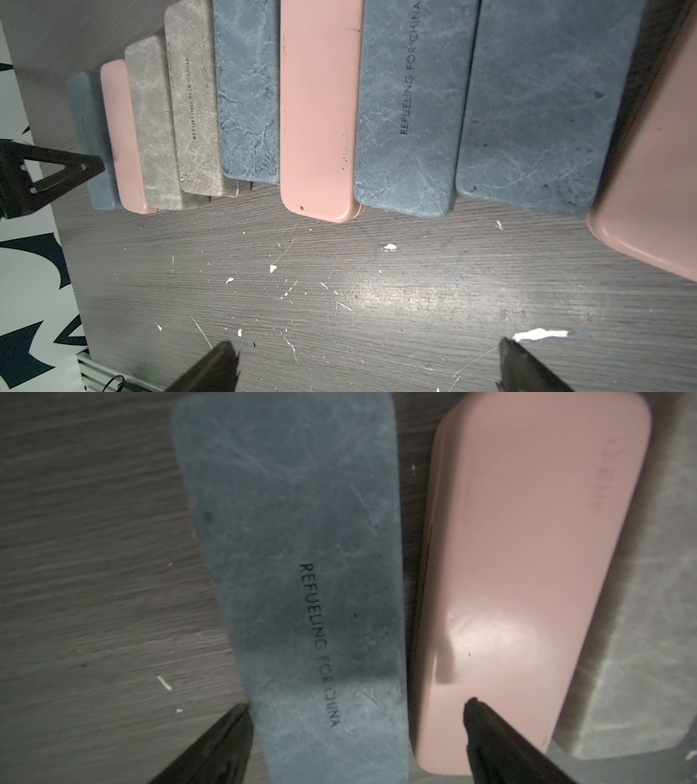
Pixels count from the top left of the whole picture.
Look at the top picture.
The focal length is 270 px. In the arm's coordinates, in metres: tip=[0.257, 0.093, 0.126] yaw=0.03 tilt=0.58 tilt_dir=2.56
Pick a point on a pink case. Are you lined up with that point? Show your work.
Pink case: at (692, 155)
Where the gripper would land: (453, 253)
Gap right in the image ≈ 0.102 m
Gap up in the image ≈ 0.065 m
Image right, in the arm's axes = (cos(yaw), sin(yaw)) = (cos(0.03), sin(0.03)) = (1.000, 0.030)
Image up, in the arm's axes = (-sin(yaw), cos(yaw)) = (-0.030, 1.000)
Move = gap right × image right + gap up × image up = 0.102 × (1.000, 0.030) + 0.065 × (-0.030, 1.000) = (0.100, 0.068) m
Target = tip + move = (0.257, 0.093) + (0.100, 0.068) = (0.357, 0.161) m
Length of the move = √(0.100² + 0.068²) = 0.121 m
Lined up (within 0.02 m)? 0.121 ≥ 0.02, so no
